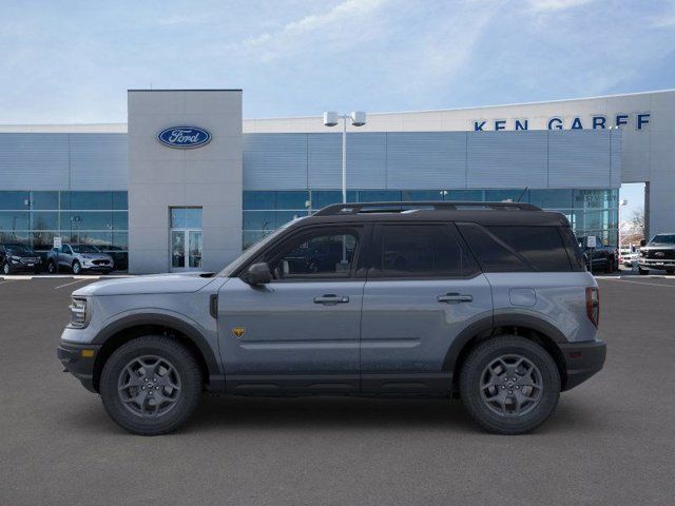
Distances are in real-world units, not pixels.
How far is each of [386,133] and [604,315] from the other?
23.1 m

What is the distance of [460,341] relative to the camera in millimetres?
4871

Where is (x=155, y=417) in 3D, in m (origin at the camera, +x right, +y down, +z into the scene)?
(-1.43, 1.30, 4.90)

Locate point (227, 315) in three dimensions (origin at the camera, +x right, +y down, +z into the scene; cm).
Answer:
(-86, 49, 485)

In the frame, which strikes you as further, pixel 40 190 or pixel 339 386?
pixel 40 190

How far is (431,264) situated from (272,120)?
4450cm

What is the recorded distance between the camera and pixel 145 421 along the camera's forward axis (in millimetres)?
4895

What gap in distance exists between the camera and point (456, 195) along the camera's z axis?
114 feet

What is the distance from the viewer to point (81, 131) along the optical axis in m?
51.6

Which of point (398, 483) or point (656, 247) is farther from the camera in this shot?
point (656, 247)

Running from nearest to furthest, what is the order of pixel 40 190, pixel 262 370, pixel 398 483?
pixel 398 483, pixel 262 370, pixel 40 190

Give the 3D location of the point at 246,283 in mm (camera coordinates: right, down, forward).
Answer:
(-718, 237, 4910)

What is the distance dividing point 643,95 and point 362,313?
41483 millimetres

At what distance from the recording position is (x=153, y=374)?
16.1 feet

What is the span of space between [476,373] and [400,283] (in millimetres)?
920

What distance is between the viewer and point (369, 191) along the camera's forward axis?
3481 cm

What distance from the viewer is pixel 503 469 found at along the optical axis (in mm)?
4121

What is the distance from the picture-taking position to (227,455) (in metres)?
4.41

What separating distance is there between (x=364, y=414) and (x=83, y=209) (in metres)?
33.6

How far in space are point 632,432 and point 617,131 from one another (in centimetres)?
3342

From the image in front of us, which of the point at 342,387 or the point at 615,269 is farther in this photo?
the point at 615,269

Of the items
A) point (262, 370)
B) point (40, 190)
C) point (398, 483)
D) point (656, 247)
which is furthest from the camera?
point (40, 190)

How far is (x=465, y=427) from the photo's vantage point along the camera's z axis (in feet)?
16.8
